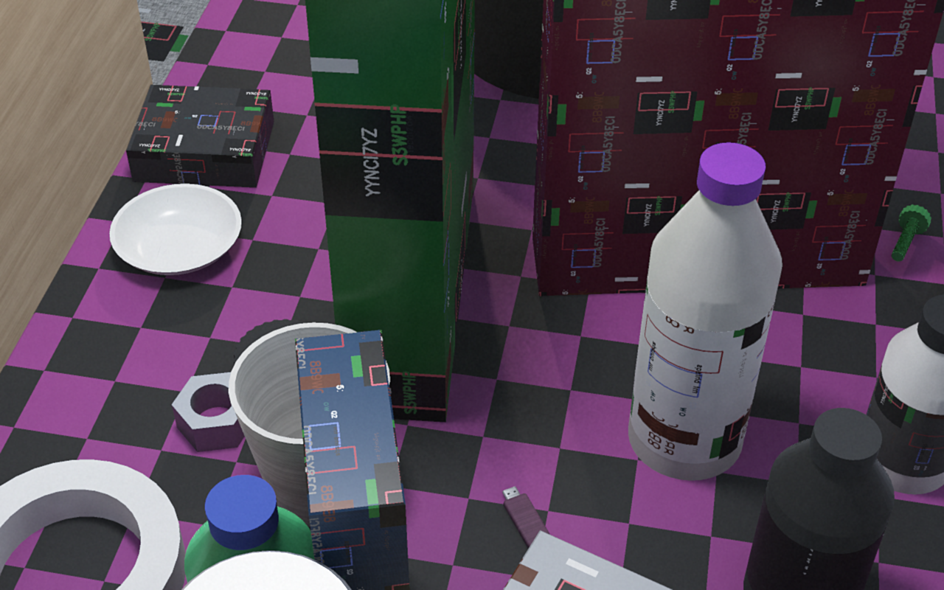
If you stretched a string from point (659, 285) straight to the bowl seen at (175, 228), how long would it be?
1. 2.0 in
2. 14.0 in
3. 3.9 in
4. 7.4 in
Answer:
2
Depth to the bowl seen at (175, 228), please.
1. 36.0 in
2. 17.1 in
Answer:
1
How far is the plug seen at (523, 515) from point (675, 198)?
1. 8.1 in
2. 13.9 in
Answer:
1
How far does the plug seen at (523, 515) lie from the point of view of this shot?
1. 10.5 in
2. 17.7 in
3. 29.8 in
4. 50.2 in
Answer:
3
